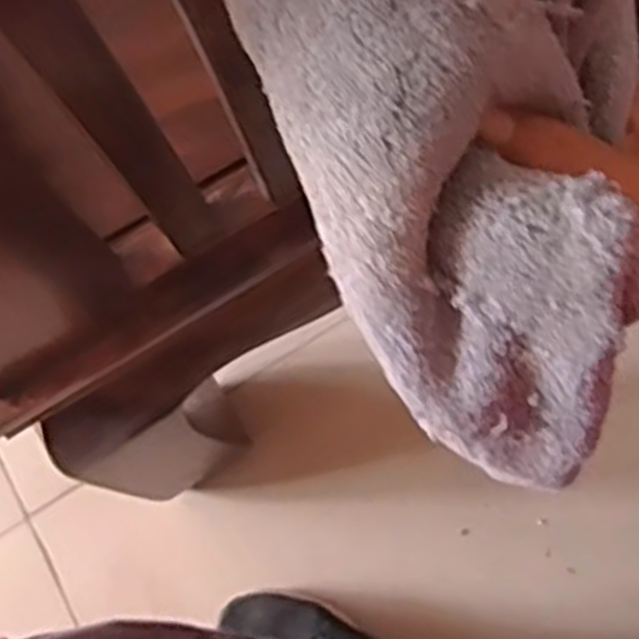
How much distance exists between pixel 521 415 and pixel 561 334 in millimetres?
43

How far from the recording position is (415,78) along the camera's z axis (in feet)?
0.80

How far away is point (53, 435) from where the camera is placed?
67.4 centimetres

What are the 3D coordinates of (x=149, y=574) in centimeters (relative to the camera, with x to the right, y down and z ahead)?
(-15.2, 23.4, 92.3)

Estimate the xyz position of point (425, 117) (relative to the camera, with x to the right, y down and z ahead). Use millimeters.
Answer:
(28, -54, 246)

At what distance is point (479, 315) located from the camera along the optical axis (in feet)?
0.86

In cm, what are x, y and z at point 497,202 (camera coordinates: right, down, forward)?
(4.9, -3.2, 25.3)

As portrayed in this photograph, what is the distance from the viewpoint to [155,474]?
3.008 feet

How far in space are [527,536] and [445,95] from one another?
695 millimetres

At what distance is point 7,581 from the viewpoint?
0.95 metres

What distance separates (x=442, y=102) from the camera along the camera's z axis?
0.24 meters

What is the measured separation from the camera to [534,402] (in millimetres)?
282

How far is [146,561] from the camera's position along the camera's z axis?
92.3 cm

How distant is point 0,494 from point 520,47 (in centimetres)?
84.0

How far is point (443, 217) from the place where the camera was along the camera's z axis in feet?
0.87
